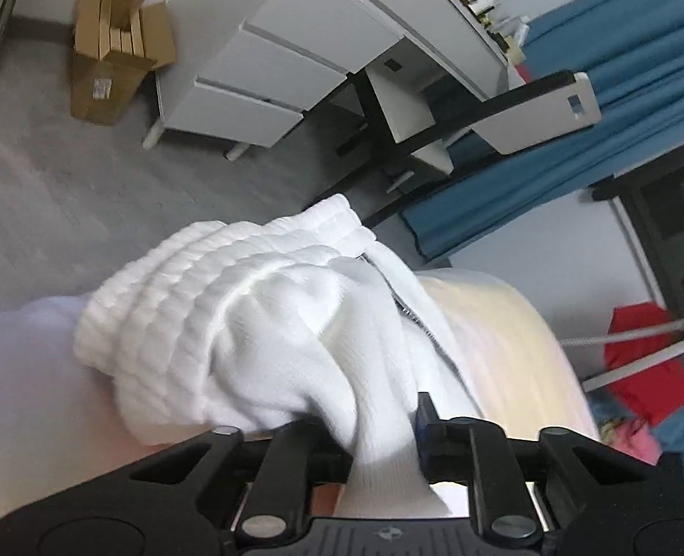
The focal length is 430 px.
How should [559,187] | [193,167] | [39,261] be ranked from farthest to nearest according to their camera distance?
[559,187] → [193,167] → [39,261]

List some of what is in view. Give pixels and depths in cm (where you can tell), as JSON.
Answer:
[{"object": "cardboard box", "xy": [112, 55], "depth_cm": 78.0}, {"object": "zipper", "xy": [420, 323]}]

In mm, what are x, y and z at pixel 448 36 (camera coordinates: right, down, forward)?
(269, -665, 1012)

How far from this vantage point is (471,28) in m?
1.004

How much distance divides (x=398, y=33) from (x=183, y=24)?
1.826ft

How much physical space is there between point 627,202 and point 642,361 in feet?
2.935

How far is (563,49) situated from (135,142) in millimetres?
1737

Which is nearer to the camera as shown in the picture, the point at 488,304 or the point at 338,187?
the point at 488,304

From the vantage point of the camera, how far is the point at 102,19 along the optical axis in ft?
2.667

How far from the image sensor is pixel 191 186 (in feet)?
3.794

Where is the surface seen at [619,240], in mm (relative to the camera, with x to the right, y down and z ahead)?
(1172, -175, 1545)

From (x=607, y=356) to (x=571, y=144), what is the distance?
876 mm

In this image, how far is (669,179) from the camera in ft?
4.827

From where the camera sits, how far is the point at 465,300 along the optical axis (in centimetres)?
52.4

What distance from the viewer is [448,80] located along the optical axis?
69.77 inches

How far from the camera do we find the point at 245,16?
30.40 inches

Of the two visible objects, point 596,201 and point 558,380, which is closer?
point 558,380

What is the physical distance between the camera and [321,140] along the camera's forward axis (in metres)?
1.766
